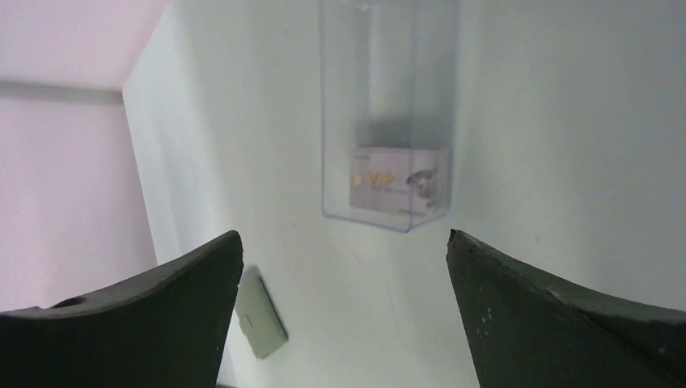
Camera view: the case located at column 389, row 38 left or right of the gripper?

Right.

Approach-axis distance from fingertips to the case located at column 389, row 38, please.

~233 millimetres.

